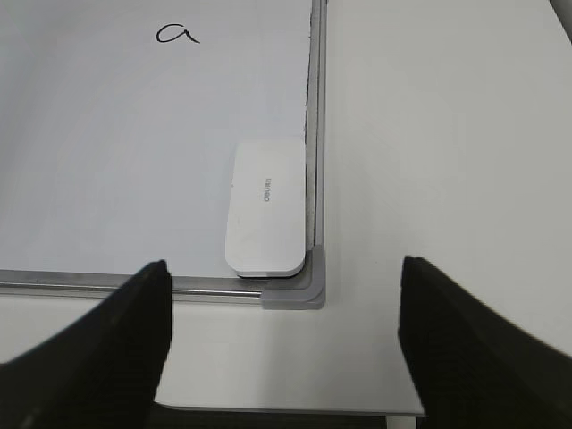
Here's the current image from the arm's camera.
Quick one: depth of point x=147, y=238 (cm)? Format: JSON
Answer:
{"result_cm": 37.2}
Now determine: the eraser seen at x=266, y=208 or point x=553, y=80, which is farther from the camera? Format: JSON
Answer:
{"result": "point x=553, y=80"}
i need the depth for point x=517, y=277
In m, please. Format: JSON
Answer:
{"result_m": 0.343}
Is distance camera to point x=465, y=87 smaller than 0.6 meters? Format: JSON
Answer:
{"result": true}
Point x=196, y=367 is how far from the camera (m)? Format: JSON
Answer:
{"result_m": 0.316}
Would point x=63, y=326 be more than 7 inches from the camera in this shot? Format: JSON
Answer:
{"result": true}
